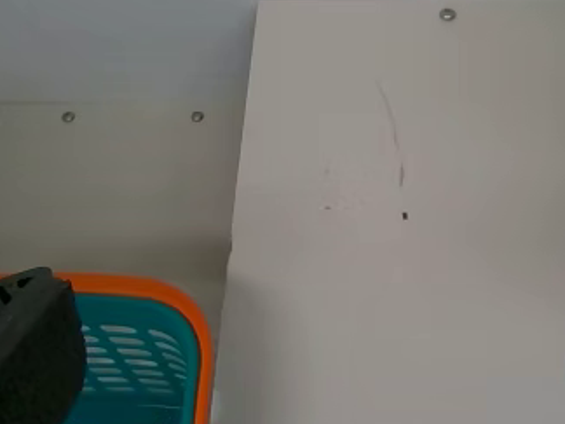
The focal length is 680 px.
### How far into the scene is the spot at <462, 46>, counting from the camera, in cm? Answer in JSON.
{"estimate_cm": 58.0}

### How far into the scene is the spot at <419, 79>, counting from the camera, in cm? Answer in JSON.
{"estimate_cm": 56.7}

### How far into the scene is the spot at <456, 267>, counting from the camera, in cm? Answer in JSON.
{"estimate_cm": 47.7}

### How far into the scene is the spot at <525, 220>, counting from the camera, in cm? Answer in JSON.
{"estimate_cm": 48.9}

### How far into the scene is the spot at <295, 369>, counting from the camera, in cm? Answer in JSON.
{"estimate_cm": 45.4}

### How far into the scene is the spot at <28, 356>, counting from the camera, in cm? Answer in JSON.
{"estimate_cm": 10.0}

